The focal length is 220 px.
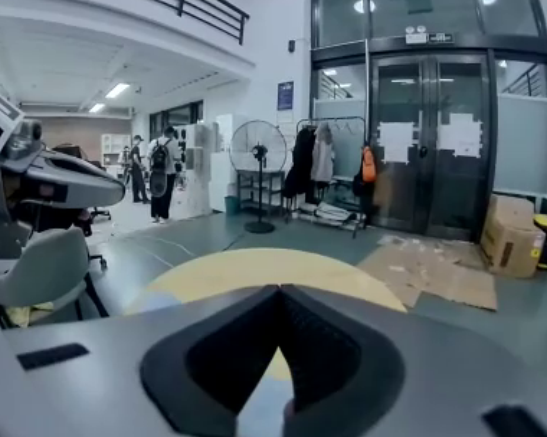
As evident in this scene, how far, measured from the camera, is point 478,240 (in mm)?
2187

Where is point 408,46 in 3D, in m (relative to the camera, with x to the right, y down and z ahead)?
(1.798, -2.208, 1.997)

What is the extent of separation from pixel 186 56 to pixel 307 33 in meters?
1.924

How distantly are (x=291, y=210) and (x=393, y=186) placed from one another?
5.146 ft

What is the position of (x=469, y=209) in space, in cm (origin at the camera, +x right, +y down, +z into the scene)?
(251.4, -2.1, 220.3)

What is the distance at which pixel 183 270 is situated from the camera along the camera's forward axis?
22.64 inches

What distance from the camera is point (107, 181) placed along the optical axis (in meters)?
0.195

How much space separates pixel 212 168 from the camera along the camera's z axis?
3.645 m

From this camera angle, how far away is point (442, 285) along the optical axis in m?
1.572

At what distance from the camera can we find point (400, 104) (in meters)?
2.363

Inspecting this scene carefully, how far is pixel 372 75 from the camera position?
8.036ft

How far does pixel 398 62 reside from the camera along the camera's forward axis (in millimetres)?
2189

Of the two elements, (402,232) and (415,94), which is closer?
(415,94)

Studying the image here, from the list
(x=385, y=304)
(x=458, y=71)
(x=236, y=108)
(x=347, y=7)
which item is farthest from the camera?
(x=236, y=108)

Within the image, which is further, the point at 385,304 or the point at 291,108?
the point at 291,108

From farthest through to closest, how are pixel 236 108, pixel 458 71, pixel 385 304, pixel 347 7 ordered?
pixel 236 108
pixel 347 7
pixel 458 71
pixel 385 304

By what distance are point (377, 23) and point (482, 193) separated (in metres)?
2.826

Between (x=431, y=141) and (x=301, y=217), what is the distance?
7.112ft

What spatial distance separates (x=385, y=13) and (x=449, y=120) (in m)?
1.875

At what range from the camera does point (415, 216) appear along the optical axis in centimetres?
267.5

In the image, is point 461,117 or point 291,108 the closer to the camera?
point 461,117

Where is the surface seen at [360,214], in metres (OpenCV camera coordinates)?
(1.223, -0.029, 2.928)

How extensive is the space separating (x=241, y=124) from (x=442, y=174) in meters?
3.212
